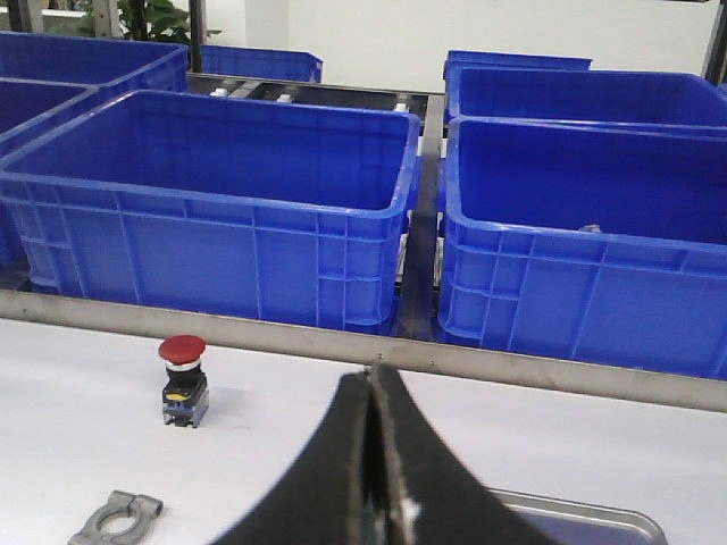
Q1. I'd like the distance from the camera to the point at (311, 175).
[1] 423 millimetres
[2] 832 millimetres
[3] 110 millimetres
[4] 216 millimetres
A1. [2] 832 millimetres

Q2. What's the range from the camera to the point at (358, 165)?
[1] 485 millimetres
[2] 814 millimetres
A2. [2] 814 millimetres

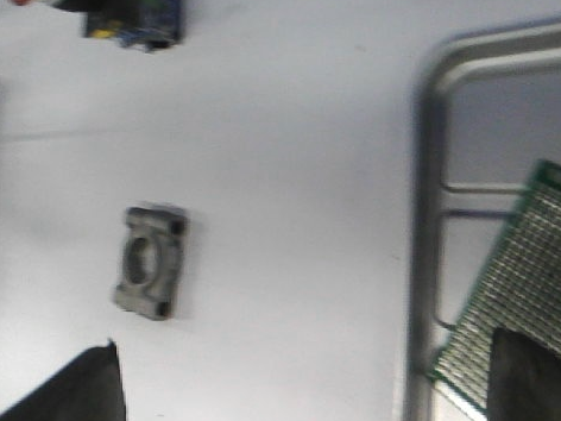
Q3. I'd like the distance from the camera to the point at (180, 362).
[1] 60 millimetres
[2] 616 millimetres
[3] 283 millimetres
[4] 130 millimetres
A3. [3] 283 millimetres

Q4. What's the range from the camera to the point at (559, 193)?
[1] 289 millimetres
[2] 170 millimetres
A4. [2] 170 millimetres

